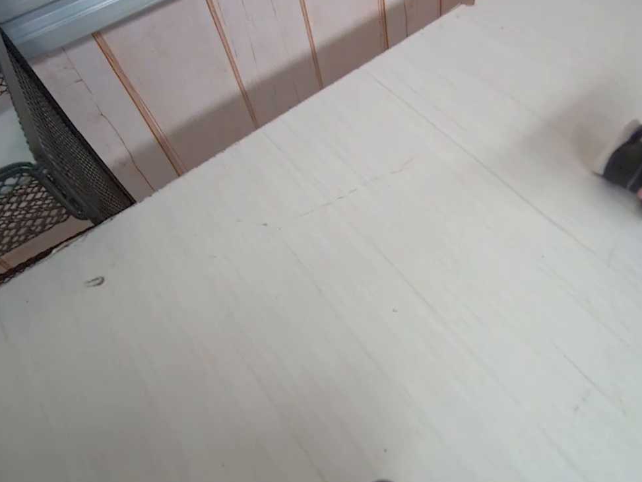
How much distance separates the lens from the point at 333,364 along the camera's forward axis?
13.4 centimetres

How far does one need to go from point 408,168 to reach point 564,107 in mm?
70

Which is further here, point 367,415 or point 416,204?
point 416,204

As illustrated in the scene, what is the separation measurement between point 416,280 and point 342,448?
0.05 m

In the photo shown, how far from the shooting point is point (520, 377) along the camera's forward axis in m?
0.12

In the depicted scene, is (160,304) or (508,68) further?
(508,68)

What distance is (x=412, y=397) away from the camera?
124 millimetres

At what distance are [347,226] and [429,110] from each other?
0.06 meters

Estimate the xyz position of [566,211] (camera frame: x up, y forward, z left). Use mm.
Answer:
(10, 147, -87)

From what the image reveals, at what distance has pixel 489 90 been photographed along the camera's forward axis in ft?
0.61

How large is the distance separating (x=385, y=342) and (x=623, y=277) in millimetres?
80

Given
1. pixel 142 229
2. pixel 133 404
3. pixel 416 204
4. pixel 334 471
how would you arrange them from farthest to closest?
1. pixel 142 229
2. pixel 416 204
3. pixel 133 404
4. pixel 334 471

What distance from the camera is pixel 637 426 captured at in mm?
108

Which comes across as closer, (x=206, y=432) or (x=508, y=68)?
(x=206, y=432)

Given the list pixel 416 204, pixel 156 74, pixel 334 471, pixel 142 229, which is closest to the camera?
pixel 334 471

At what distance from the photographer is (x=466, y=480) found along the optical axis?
110mm

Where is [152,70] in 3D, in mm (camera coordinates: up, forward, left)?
(104, 315, 108)

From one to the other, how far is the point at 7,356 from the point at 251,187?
9.6cm

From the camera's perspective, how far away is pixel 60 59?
28.2 centimetres

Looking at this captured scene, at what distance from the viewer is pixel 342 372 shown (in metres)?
0.13

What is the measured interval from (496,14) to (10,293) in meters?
0.23

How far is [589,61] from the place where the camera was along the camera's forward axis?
184 millimetres

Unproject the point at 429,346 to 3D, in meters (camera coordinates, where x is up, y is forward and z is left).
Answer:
(-0.030, 0.131, -0.033)
